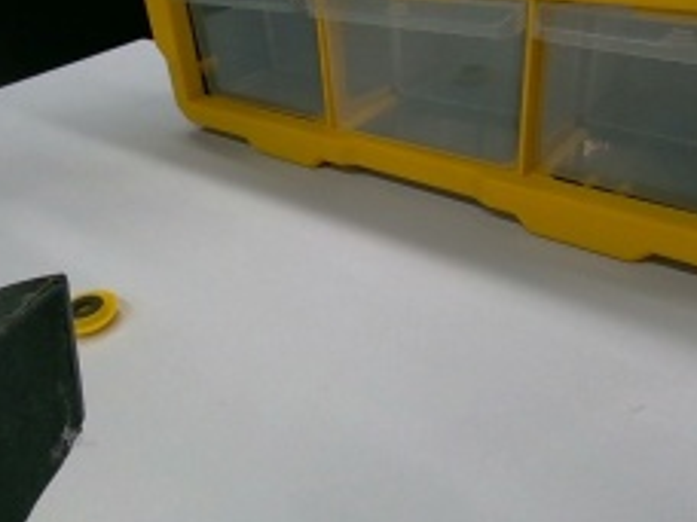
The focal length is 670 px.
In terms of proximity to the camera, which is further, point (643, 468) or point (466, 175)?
point (466, 175)

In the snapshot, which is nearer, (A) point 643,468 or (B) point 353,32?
(A) point 643,468

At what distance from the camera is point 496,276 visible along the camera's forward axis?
0.292m

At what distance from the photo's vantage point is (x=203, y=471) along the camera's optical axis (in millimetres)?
217

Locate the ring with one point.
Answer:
(96, 309)

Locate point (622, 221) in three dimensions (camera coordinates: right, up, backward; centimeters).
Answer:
(11.7, 1.7, -28.4)

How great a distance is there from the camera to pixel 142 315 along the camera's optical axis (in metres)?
0.291

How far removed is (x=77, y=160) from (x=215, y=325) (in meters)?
0.230

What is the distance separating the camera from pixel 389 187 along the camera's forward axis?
37.1 cm

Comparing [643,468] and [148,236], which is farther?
[148,236]

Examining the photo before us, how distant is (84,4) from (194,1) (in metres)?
0.960

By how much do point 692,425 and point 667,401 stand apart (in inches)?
0.45

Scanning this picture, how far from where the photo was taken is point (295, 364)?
255 mm

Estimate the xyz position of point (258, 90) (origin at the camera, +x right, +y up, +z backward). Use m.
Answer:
(-0.057, 0.109, -0.421)

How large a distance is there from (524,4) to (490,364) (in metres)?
0.148

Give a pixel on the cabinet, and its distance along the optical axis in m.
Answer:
(548,56), 0.285 m

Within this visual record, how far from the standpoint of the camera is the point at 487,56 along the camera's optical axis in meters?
0.304

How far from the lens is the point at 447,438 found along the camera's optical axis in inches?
8.62

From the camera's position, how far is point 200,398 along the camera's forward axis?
24.5 cm
